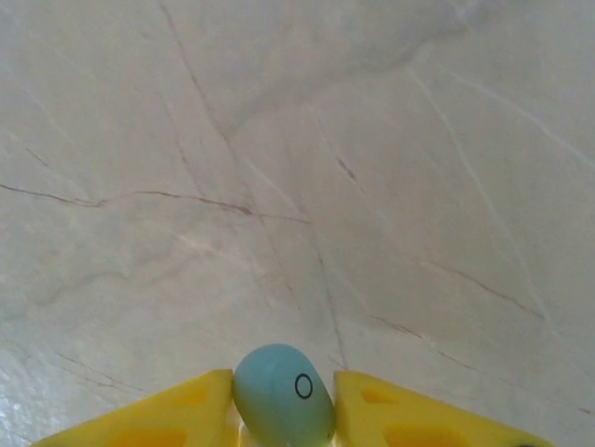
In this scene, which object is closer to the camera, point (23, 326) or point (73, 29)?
point (73, 29)

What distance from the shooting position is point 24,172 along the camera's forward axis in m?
0.11

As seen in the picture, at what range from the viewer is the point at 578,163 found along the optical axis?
0.278 feet

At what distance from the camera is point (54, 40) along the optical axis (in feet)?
0.33

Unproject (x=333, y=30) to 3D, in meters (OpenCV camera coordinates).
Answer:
(0.006, -0.034, 0.086)

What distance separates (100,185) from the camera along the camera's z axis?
0.11 metres

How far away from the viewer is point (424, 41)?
0.273 ft

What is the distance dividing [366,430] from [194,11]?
0.254 feet

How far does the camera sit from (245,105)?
9.5 centimetres

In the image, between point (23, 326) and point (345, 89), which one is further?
point (23, 326)

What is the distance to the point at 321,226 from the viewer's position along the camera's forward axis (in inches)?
3.97

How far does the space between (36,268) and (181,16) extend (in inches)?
3.00

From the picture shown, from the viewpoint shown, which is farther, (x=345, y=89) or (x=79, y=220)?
(x=79, y=220)

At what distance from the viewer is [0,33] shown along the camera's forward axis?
102 mm

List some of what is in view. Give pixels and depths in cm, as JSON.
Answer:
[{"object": "tabletop", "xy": [383, 98], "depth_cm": 8.8}]

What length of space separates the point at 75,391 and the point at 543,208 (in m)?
0.13

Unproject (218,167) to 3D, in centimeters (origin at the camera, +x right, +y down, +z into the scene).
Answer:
(-1.7, -1.2, 10.1)
